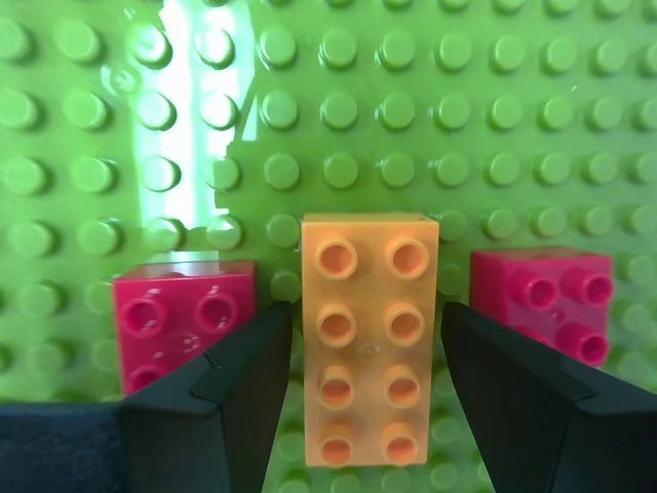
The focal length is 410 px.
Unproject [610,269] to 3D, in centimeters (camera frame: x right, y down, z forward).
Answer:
(7.7, 0.6, 11.2)

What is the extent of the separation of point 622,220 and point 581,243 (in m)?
0.016

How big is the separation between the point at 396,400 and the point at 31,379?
0.103 meters

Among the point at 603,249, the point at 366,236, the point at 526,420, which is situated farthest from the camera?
the point at 603,249

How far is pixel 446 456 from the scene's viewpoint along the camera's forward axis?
0.447 feet

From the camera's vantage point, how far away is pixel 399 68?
0.112 metres

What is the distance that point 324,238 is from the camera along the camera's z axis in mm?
97

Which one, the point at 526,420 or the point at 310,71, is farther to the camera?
the point at 310,71

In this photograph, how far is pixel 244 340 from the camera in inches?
3.11

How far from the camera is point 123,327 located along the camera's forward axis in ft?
0.312

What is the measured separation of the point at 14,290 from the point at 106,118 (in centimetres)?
5.3

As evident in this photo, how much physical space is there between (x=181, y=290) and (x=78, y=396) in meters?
0.054

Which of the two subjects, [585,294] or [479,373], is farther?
[585,294]

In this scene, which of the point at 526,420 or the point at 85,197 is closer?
the point at 526,420

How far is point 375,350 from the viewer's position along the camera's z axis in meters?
0.104

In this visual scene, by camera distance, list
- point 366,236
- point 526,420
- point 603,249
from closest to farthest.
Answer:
1. point 526,420
2. point 366,236
3. point 603,249

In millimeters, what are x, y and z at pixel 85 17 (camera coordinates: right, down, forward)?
(-63, -58, 101)

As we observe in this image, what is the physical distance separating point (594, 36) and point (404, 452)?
0.132m

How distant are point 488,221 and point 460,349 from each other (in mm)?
47

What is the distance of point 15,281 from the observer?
0.110 meters

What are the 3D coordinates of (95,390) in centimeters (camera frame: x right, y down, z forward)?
(-7.0, 4.2, 11.7)

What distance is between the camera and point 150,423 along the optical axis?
0.038 metres

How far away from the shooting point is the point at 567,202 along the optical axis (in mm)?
126
